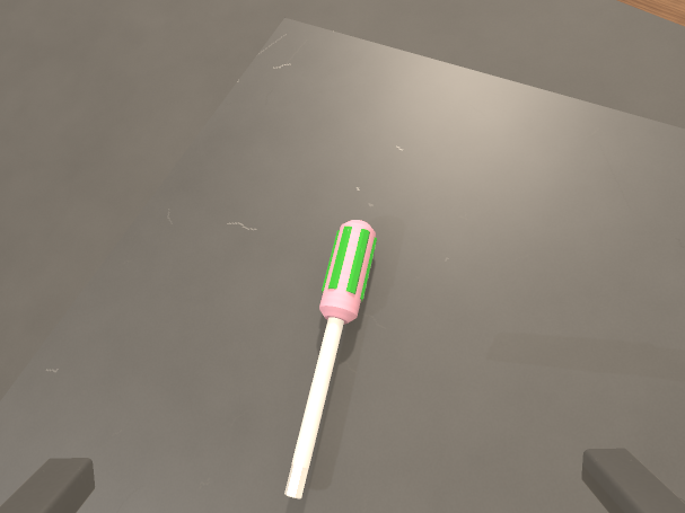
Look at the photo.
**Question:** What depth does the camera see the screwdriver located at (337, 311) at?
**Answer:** 19.2 cm

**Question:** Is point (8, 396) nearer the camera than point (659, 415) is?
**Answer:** no

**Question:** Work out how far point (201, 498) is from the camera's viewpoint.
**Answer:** 18.6 cm

